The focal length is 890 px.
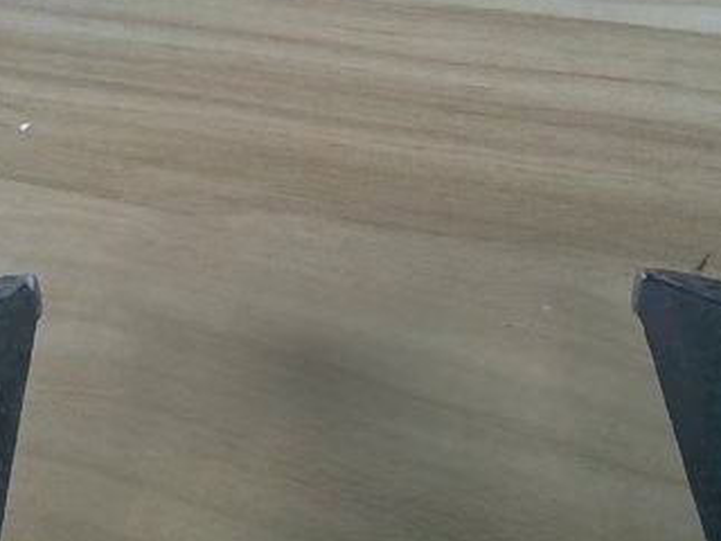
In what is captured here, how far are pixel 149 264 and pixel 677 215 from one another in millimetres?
105

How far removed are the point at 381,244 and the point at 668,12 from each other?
0.092m

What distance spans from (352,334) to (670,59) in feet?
0.318

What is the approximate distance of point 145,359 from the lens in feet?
0.550

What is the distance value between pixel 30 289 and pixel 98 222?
97 millimetres

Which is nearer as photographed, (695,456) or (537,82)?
(695,456)

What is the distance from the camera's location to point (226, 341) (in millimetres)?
168

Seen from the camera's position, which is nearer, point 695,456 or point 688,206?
point 695,456

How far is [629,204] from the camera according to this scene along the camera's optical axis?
0.180 m

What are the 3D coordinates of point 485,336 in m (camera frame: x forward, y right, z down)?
(0.165, 0.022, 0.012)

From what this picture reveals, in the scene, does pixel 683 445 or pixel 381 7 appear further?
pixel 381 7

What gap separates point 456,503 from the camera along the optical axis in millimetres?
147

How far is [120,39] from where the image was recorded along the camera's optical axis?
0.739ft

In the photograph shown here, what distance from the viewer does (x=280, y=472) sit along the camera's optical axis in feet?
0.499

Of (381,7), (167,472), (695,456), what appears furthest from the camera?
(381,7)

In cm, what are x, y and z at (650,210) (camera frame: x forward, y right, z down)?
(17.9, 5.6, -1.2)

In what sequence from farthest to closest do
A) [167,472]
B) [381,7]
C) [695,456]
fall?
[381,7], [167,472], [695,456]

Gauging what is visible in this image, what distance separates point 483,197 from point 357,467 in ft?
0.206

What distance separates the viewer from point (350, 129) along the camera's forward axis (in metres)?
0.198

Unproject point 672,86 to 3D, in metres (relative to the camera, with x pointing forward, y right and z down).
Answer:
(0.196, 0.066, -0.040)

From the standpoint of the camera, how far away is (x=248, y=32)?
8.70 inches

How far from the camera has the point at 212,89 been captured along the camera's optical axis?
210 millimetres

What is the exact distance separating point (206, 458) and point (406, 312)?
1.79 inches
